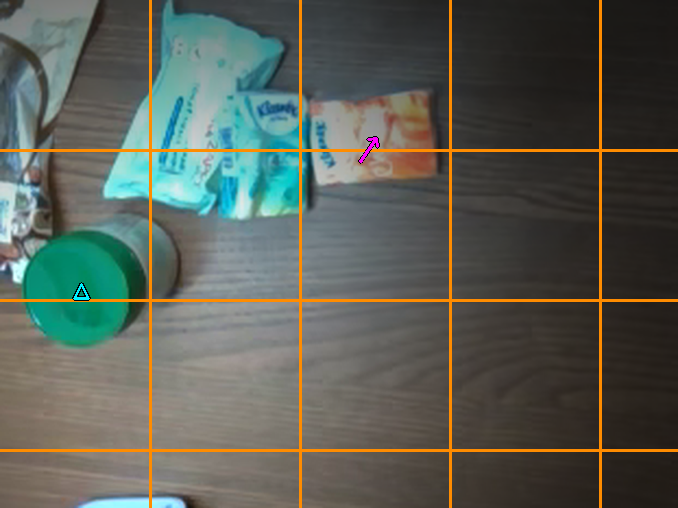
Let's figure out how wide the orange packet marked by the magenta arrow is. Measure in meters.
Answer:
0.049m
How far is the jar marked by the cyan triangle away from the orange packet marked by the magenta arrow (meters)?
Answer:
0.191m
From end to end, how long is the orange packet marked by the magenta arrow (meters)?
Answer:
0.072m
